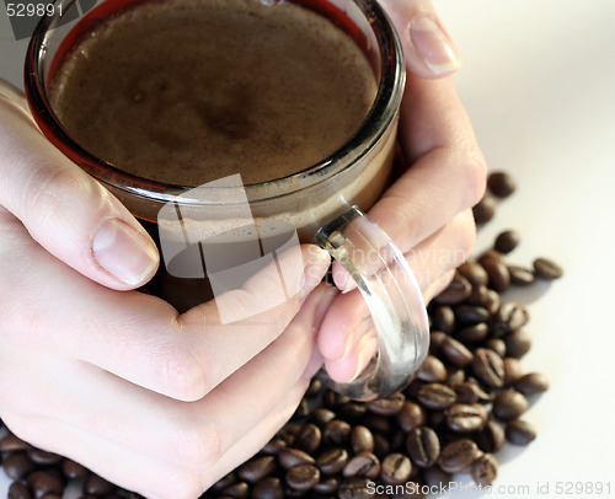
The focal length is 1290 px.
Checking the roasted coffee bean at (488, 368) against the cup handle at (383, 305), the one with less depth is the cup handle.
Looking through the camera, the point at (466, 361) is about 36 centimetres away.
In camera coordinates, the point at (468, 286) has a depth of 37 centimetres.
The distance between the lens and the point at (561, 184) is 40 centimetres.
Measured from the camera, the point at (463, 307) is 37 centimetres away.
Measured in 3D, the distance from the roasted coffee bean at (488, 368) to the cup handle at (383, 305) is 9 centimetres.
